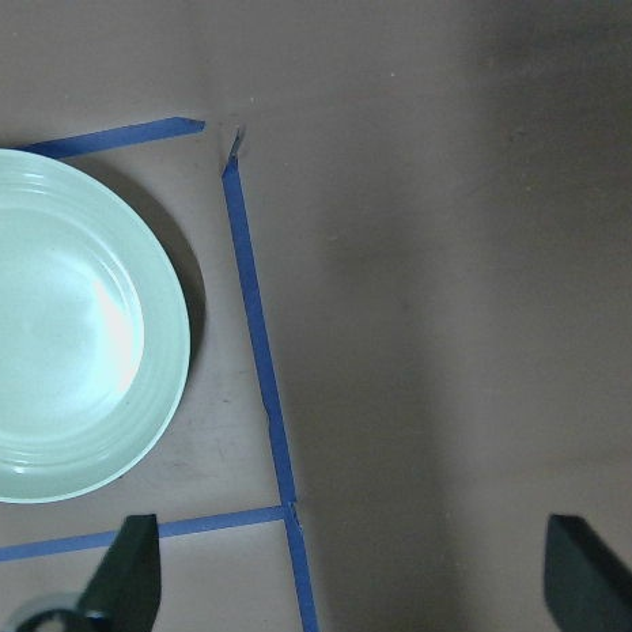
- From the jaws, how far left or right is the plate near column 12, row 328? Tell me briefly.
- Approximately 17.2 centimetres to the left.
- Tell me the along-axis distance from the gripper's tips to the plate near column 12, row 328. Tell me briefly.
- Roughly 20.7 centimetres.
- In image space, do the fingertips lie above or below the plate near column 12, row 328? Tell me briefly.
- In the 2D image, the fingertips are below the plate near column 12, row 328.
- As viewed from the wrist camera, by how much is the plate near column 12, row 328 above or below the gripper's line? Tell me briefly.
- Just 3.4 centimetres up.
